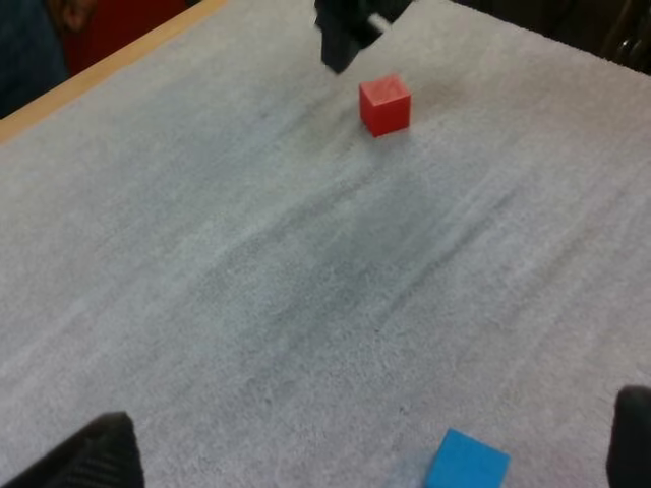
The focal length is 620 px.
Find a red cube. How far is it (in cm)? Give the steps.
Location: (385, 97)
Edge pixels: (378, 79), (393, 131)
Size in pixels = √((393 − 378)² + (131 − 79)²) = 54 px
Physical size ≈ 4.7 cm
Distance from the camera = focal length × physical size ÷ size in pixels = 620 × 4.7 ÷ 54 = 54.0 cm
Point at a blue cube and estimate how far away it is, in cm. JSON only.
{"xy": [466, 463], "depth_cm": 32.2}
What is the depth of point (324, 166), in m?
0.513
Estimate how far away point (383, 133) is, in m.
0.540
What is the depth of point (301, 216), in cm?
47.9
